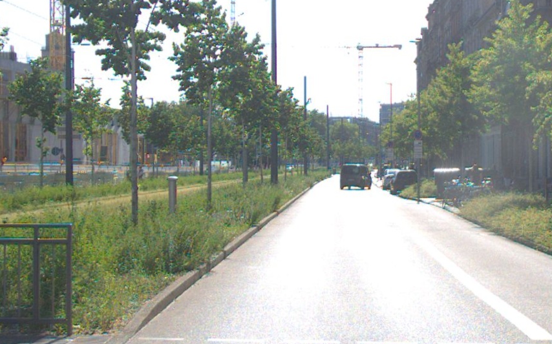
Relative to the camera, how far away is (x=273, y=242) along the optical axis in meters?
21.3

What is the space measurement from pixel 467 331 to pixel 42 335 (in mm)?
3962

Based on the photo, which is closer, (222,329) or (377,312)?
(222,329)

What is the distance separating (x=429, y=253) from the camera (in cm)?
1970

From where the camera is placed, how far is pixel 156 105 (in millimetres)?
77224

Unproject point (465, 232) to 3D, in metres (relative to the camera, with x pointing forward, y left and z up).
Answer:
(27.59, -5.05, -1.53)

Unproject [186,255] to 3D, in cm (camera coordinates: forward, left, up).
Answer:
(1487, 125, -112)

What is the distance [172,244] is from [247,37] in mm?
13158

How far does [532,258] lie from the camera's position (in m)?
19.2

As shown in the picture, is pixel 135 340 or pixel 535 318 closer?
pixel 135 340

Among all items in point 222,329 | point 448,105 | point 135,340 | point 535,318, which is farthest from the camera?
point 448,105

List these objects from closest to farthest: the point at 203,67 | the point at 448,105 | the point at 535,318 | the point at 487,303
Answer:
the point at 535,318
the point at 487,303
the point at 203,67
the point at 448,105

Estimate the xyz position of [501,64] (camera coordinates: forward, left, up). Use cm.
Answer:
(3640, -797, 361)

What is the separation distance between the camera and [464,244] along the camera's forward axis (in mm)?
22689

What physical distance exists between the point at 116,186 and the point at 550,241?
38.4 meters

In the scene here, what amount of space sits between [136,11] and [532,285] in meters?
7.43

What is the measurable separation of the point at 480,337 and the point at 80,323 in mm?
3806

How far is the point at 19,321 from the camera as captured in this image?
9614mm

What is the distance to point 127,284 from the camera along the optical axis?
40.3 ft

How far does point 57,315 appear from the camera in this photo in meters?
9.87

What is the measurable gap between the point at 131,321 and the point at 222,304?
1.77 m

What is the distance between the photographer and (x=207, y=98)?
1051 inches

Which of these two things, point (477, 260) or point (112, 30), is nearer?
point (112, 30)
